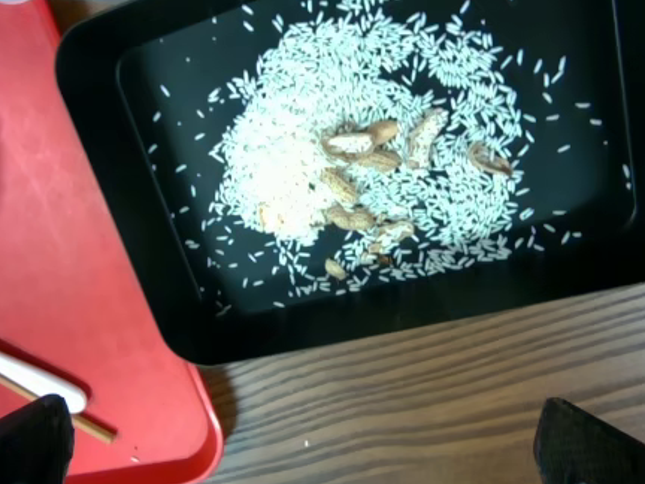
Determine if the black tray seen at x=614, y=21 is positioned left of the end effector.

no

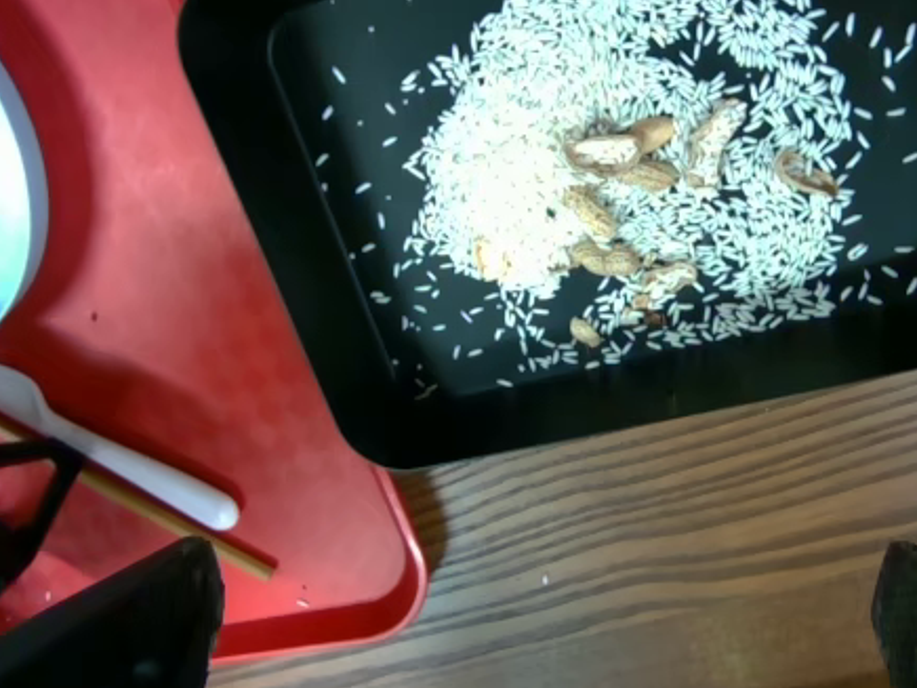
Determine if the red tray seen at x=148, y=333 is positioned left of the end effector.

yes

